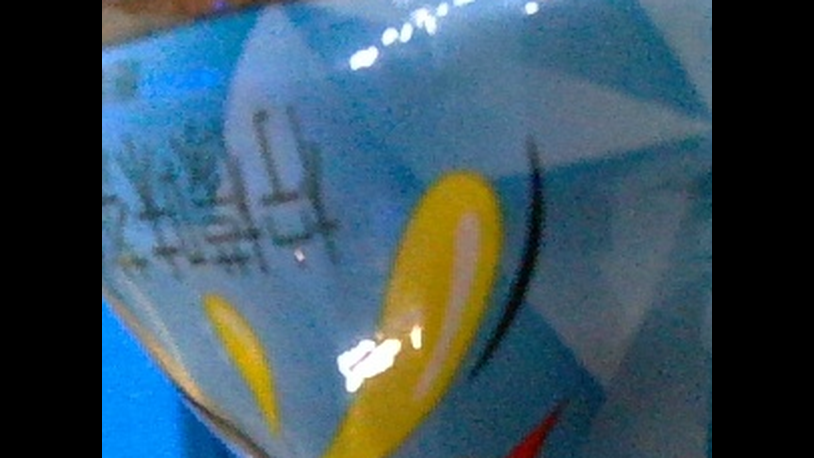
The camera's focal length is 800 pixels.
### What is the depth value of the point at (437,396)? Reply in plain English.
Depth: 2 in.

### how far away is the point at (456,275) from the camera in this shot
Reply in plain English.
Approximately 2 in.

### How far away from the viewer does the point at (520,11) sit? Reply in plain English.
Around 2 in.

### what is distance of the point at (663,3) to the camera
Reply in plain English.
About 2 in.

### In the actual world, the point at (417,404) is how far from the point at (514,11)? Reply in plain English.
1 in

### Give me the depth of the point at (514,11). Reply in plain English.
Depth: 2 in.

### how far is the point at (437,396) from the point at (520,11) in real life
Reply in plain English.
Best guess: 1 in.

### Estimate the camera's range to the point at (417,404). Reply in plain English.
The depth is 2 in.

